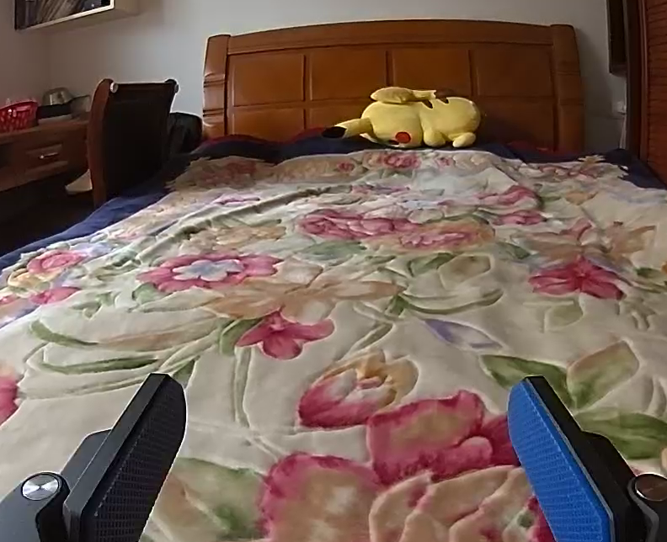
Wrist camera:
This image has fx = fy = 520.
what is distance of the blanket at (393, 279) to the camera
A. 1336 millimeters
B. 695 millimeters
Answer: B
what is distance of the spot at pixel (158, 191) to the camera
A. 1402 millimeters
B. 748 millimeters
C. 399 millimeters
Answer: A
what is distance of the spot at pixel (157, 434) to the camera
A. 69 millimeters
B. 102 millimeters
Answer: B
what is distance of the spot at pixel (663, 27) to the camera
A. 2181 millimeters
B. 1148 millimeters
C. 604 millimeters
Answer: B
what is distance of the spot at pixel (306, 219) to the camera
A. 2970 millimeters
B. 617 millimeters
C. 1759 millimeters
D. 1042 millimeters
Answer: D
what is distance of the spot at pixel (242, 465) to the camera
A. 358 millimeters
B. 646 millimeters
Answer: A
